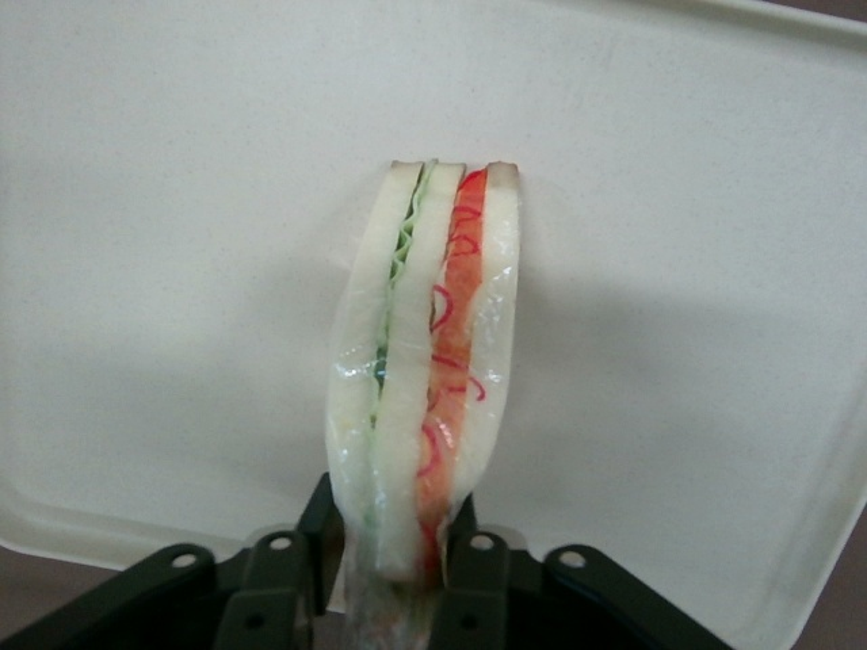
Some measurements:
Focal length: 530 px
the tray @ (197, 149) left-right relation to gripper:
Left
depth to the tray @ (197, 149):
0.192 m
